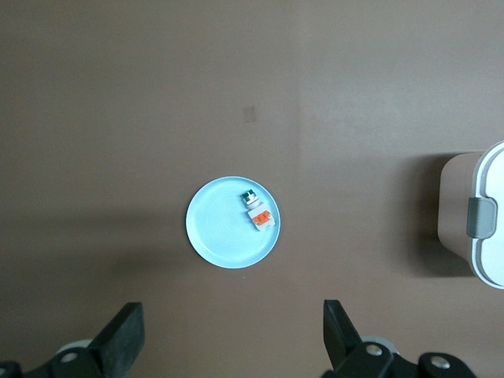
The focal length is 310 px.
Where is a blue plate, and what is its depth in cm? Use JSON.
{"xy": [223, 234], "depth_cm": 61.3}
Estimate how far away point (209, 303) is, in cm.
63.3
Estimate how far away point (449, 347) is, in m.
0.654
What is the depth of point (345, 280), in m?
0.633
